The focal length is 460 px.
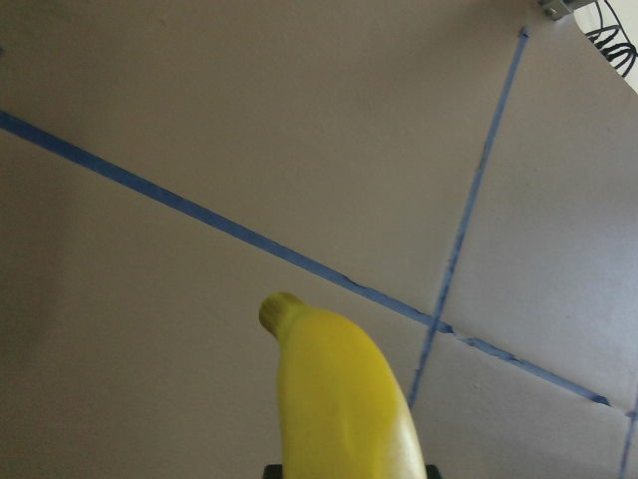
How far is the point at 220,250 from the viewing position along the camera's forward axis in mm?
349

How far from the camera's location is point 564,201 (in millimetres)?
548

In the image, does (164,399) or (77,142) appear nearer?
(77,142)

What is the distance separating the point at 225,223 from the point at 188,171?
46mm

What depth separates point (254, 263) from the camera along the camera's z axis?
362 mm

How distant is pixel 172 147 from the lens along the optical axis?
33.0 centimetres

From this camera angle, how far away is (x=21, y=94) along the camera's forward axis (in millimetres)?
285

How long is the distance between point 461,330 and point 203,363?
0.859 ft

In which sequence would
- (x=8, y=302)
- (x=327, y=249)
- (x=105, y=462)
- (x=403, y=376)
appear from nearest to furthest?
(x=8, y=302) → (x=105, y=462) → (x=327, y=249) → (x=403, y=376)

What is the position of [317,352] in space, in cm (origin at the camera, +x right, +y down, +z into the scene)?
(-0.1, 3.3, 14.0)

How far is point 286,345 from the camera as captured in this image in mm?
151

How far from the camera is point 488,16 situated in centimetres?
48.0

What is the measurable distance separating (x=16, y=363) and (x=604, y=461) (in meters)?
0.674

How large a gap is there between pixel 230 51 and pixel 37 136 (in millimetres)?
147

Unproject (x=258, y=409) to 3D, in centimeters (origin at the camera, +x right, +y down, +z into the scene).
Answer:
(-4.8, 13.2, 36.6)

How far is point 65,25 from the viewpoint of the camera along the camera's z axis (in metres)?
0.296

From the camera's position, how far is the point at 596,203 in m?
0.579

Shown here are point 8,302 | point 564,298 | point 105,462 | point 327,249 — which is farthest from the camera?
point 564,298

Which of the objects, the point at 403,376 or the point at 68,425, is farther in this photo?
the point at 403,376

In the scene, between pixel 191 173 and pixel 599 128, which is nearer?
pixel 191 173

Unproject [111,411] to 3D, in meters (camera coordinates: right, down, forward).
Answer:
(-0.142, 0.115, 0.315)

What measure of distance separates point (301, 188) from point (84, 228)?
0.163 metres

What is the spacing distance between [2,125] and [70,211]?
6.3cm
